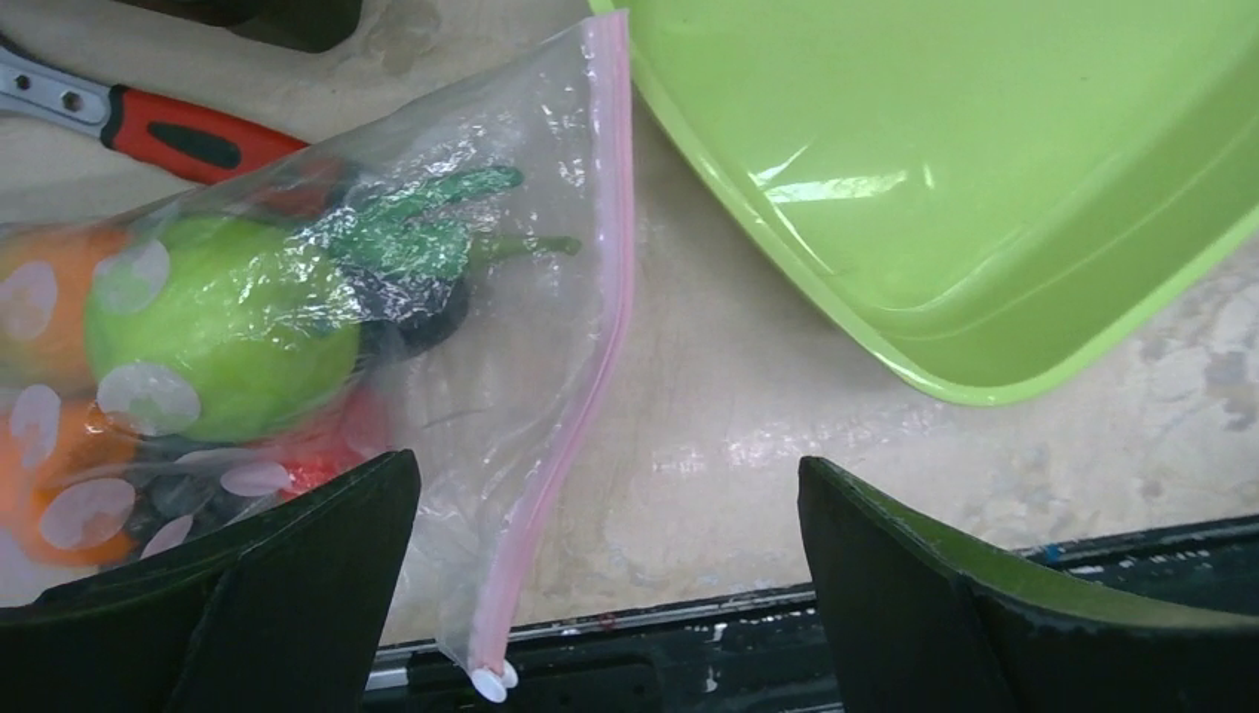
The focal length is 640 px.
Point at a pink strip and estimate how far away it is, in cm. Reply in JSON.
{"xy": [605, 28], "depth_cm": 20.8}
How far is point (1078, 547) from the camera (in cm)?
36.3
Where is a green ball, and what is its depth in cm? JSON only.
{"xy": [220, 320], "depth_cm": 19.2}
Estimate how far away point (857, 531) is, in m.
0.11
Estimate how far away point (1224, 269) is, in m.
0.34
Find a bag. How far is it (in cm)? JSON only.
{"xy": [360, 303], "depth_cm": 21.7}
